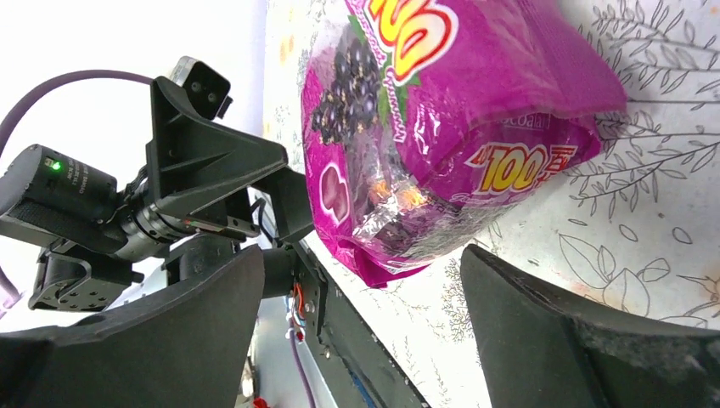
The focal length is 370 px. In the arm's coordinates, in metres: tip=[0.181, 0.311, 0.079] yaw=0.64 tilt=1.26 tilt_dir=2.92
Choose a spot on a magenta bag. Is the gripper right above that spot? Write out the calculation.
Magenta bag: at (458, 87)
Spot straight below the gripper: (372, 252)
Error right in the picture: about 0.048 m
Error up in the picture: about 0.056 m
Picture right, in the arm's axes = (cos(yaw), sin(yaw)) = (cos(0.64), sin(0.64)) = (0.802, 0.597)
Picture up, in the arm's axes = (-sin(yaw), cos(yaw)) = (-0.597, 0.802)
Move = error right * picture right + error up * picture up = 0.048 * (0.802, 0.597) + 0.056 * (-0.597, 0.802) = (0.005, 0.074) m
Target = tip + move = (0.181, 0.311) + (0.005, 0.074) = (0.186, 0.385) m
Length of the move = sqrt(0.005^2 + 0.074^2) = 0.074 m
Lined up (within 0.02 m)? 0.074 >= 0.02, so no
